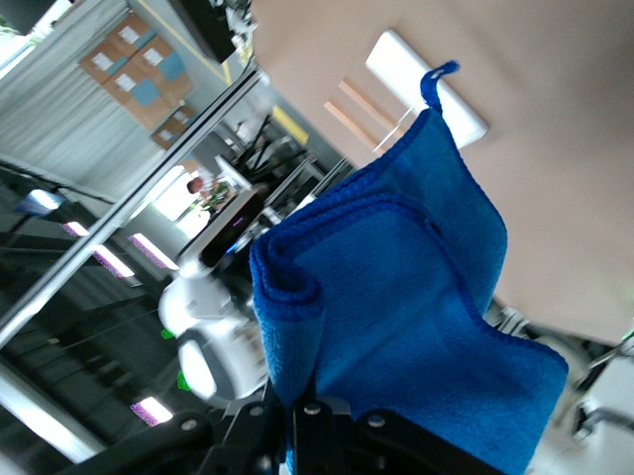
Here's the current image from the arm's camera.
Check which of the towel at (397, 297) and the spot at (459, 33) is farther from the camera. The spot at (459, 33) sits farther back.
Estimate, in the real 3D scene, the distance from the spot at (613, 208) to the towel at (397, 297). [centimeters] roughly 57.9 centimeters
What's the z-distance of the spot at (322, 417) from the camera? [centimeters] 11.3 centimeters, roughly.
